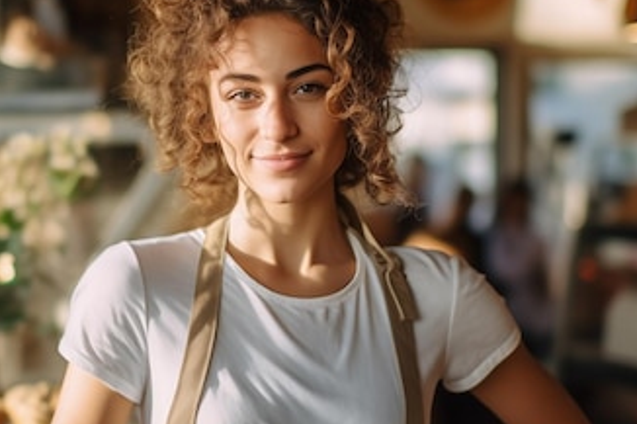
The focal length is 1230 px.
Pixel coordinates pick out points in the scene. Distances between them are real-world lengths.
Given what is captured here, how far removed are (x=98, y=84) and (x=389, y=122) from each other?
2280mm

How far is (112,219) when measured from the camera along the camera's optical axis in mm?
3429

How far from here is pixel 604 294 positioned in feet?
14.5

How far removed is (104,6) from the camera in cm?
719

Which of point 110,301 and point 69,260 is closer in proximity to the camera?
point 110,301

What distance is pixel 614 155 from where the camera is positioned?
8.79 metres

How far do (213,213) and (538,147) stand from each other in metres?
6.98

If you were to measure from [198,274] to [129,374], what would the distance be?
0.17 metres

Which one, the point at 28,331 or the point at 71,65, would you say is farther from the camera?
the point at 71,65

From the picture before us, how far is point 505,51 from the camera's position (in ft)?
27.9

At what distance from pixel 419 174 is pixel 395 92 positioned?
573 centimetres

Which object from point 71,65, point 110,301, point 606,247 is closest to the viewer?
point 110,301

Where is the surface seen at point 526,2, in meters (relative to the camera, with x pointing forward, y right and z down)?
(8.51, 1.43, -1.43)

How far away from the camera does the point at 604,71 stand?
28.7ft

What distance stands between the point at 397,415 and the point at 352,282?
20 cm

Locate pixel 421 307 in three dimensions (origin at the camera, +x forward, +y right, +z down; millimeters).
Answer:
(1699, 142, 133)

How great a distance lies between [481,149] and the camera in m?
8.66

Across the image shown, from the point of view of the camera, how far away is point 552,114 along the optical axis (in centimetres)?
869

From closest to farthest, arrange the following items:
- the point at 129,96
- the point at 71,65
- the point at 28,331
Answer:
the point at 129,96, the point at 28,331, the point at 71,65

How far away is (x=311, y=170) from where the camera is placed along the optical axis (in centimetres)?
163

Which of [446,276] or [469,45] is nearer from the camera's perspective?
[446,276]

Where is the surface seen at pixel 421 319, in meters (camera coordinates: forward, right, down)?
(1.69, 0.14, 0.15)

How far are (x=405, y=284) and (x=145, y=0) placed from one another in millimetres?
557
